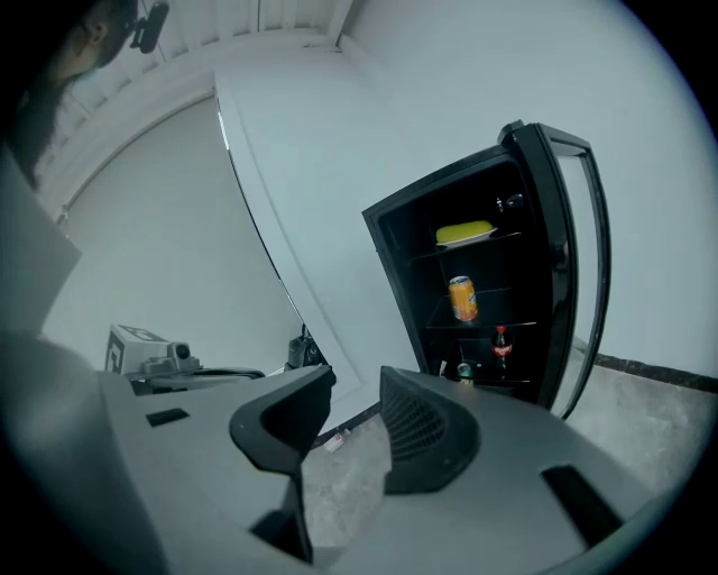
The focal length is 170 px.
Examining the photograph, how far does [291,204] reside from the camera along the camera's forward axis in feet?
2.311

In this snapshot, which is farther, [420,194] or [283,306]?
[283,306]

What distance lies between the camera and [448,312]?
0.516m

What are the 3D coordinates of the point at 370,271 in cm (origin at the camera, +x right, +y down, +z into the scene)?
(5.4, -7.3, 84.0)

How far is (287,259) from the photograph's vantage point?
0.722 metres

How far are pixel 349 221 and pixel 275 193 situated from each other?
1.226ft

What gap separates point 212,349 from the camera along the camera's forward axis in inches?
32.13

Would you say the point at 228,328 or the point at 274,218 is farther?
the point at 228,328

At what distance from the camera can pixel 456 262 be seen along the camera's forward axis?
0.579 meters

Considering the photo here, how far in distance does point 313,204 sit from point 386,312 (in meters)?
0.651

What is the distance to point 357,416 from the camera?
2.963 feet

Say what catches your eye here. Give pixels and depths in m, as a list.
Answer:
- red-capped cola bottle (502, 346): 0.402 m
- green can (466, 371): 0.586 m

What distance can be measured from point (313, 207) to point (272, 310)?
2.090ft

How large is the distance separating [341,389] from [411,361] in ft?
1.470

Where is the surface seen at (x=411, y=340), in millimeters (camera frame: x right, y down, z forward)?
(157, 169, 495)

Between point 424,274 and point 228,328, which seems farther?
point 228,328

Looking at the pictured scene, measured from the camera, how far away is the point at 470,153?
0.623m

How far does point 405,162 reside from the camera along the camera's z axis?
0.855m
